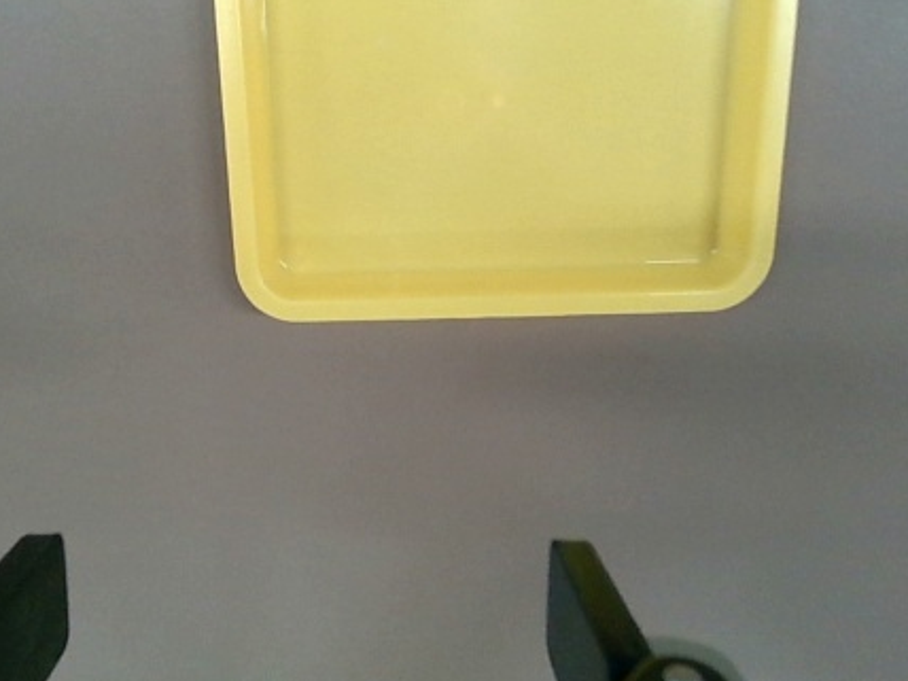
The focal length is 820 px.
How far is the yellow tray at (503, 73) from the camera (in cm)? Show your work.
Actual span ≈ 33.3 cm
Opposite edges: (223, 96), (787, 80)
Span in pixels = sqrt((787 - 223)^2 + (96 - 80)^2) = 564 px
Distance from the camera = focal length * actual span / span in pixels = 820 * 33.3 / 564 = 48.4 cm
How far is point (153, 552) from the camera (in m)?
0.597
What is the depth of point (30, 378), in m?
0.564
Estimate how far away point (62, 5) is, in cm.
49.9
